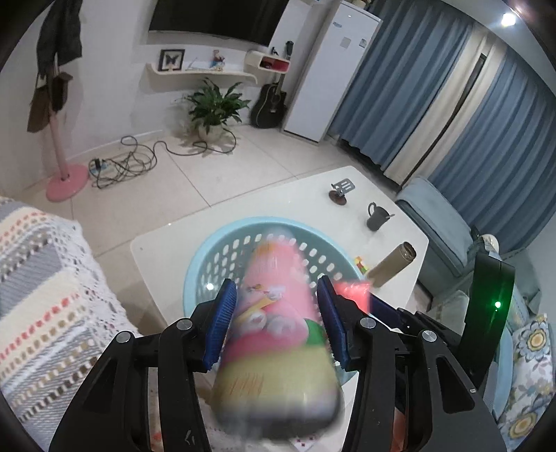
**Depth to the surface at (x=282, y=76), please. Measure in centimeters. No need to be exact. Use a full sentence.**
The range from the camera to the surface at (x=282, y=76) is 176 cm.

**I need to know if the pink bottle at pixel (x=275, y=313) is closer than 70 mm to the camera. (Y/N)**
N

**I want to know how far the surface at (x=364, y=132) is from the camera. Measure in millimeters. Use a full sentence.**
The z-distance from the camera to the surface at (x=364, y=132) is 2114 mm.

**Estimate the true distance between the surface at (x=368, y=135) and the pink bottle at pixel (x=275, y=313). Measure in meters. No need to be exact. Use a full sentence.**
Measured in 3D, the distance from the surface at (x=368, y=135) to the pink bottle at pixel (x=275, y=313) is 2.54 m.

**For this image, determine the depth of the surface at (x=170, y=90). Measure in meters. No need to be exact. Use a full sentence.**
The range from the camera to the surface at (x=170, y=90) is 1.20 m.

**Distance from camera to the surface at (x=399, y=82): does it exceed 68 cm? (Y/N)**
Y

